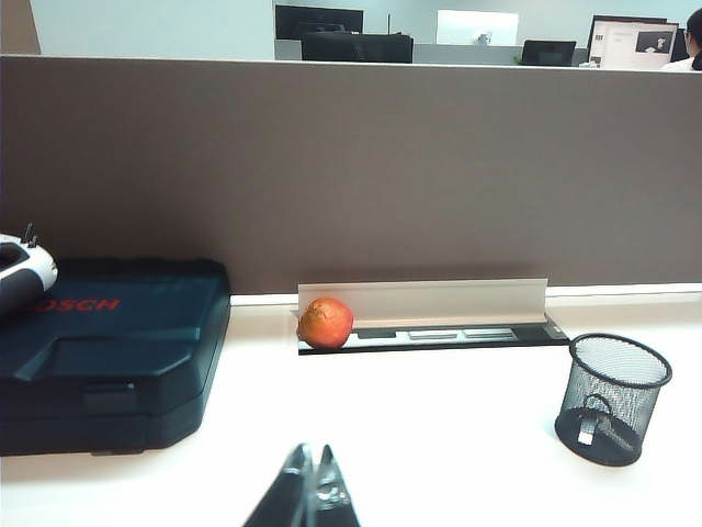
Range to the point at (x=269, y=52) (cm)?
220.6 cm
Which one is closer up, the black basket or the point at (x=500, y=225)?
the black basket
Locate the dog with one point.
can't see any dog
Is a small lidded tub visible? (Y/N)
N
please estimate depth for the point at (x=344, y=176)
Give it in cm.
67.2 cm
